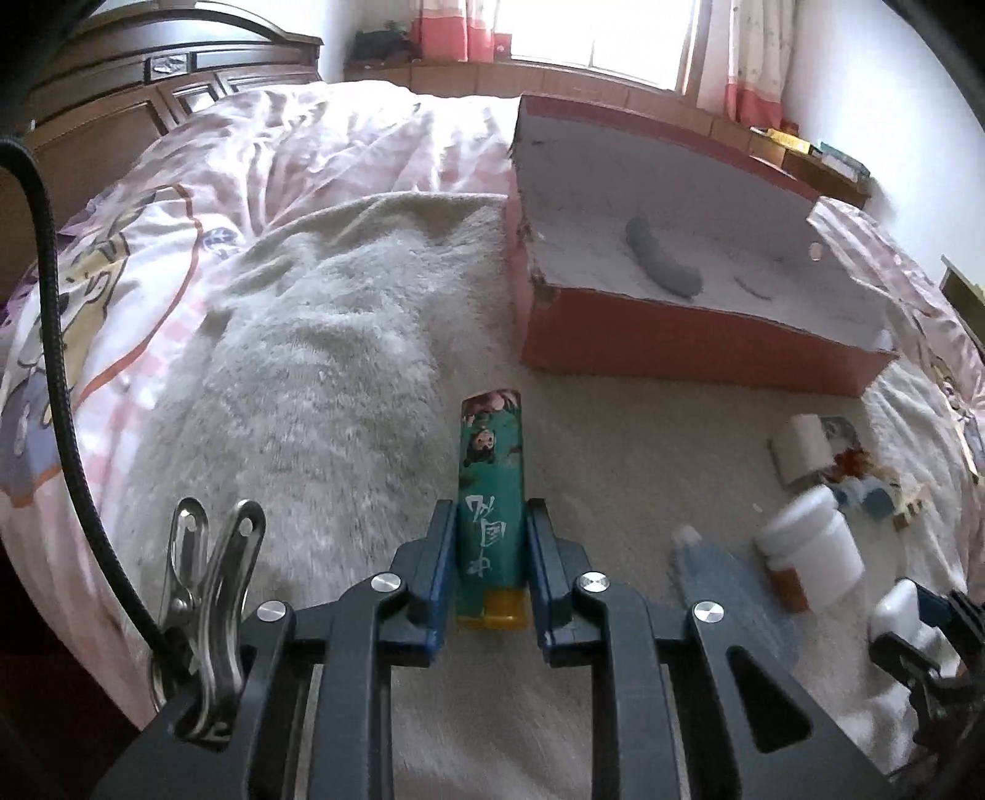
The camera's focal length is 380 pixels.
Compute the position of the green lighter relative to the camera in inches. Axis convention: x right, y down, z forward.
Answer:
(0.0, 0.9, 4.5)
